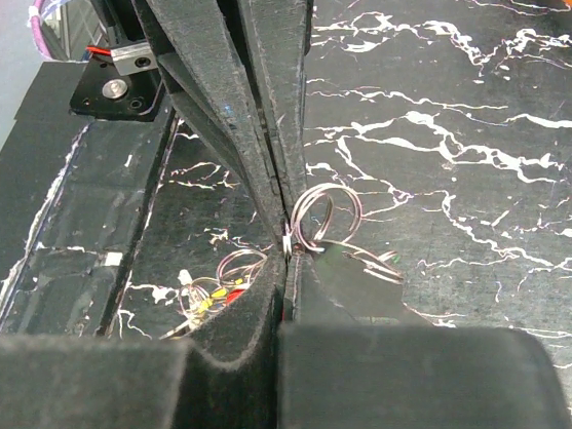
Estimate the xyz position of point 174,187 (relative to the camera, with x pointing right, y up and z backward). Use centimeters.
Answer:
(-7.9, 1.9, -32.1)

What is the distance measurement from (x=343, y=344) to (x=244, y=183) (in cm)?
12.1

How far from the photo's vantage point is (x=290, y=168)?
0.445 ft

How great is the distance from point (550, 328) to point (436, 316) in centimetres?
6.7

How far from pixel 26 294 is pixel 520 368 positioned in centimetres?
32.1

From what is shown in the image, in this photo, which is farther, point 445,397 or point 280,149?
point 280,149

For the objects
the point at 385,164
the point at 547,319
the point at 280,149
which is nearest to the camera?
the point at 280,149

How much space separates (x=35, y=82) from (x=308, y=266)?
1.159 ft

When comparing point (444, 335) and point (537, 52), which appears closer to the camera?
point (444, 335)

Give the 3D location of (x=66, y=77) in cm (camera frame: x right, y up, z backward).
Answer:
(-18.3, 11.5, -38.0)

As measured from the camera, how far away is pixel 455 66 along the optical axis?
0.356m

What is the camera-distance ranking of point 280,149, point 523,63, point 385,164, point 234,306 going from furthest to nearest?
point 523,63 > point 385,164 > point 280,149 > point 234,306

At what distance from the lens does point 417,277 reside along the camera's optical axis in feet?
0.903

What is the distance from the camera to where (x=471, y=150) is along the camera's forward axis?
31.7cm

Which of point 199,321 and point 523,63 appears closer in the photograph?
point 199,321

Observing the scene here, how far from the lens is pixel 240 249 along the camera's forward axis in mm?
293

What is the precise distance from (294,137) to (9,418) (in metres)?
0.110

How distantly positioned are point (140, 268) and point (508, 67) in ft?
1.060

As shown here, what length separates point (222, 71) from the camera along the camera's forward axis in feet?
0.407

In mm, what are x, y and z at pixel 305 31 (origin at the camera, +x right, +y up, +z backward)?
(6, 52, -125)

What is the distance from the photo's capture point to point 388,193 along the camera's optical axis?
1.002 feet

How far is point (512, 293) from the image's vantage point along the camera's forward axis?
26.6cm

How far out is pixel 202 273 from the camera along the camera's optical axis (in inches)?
11.34
